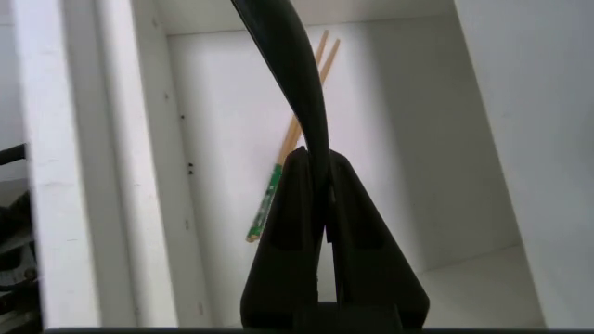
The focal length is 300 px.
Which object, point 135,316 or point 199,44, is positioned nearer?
point 135,316

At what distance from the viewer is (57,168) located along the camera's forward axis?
0.123 m

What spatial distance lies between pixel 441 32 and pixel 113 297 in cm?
35.2

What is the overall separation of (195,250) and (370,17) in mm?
276

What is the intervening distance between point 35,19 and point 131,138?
0.206ft

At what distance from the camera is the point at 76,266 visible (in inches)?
4.80

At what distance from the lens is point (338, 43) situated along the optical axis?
0.297 m

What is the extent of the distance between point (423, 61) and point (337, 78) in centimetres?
9.2

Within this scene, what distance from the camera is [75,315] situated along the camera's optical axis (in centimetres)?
11.9

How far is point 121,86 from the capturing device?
0.537ft

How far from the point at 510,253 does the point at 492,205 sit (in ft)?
0.155

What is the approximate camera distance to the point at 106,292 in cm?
13.0

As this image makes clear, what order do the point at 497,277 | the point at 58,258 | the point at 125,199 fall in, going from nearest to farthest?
1. the point at 58,258
2. the point at 125,199
3. the point at 497,277

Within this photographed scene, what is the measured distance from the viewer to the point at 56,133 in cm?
12.5

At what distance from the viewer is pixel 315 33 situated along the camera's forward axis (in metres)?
0.299

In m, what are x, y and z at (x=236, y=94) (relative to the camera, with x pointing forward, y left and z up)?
(0.285, 0.056, 0.068)

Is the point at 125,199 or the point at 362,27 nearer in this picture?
the point at 125,199

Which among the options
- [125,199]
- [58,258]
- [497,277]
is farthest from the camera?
[497,277]

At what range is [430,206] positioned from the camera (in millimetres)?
291

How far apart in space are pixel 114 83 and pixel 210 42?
0.150m

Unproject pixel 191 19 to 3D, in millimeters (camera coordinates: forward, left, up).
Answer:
(275, 95, 134)

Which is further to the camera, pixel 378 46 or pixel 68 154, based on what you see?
pixel 378 46

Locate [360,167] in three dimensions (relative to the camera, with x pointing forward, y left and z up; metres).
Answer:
(0.293, -0.063, -0.001)
